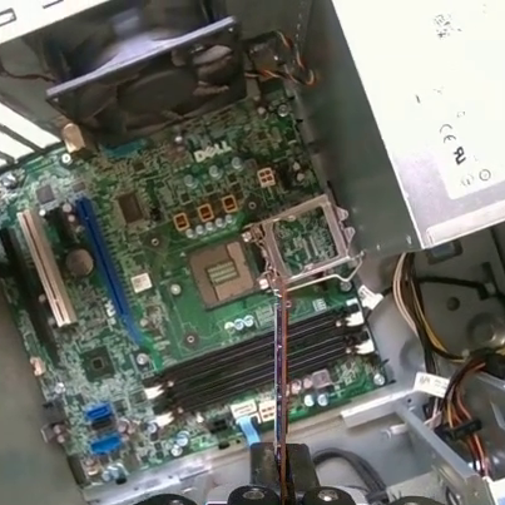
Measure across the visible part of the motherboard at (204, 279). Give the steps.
Actual size ~ 24.4 cm
Opposite edges: (22, 337), (343, 235)
Size in the image = sqrt((343 - 22)**2 + (337 - 235)**2) = 337 px
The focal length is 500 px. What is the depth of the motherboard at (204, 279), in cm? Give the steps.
Depth = focal length * actual size / size in the image = 500 * 24.4 / 337 = 36.2 cm
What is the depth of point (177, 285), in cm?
35.7
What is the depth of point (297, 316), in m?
0.356
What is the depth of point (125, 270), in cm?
36.0
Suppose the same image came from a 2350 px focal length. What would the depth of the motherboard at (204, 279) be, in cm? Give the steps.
Depth = focal length * actual size / size in the image = 2350 * 24.4 / 337 = 170.1 cm
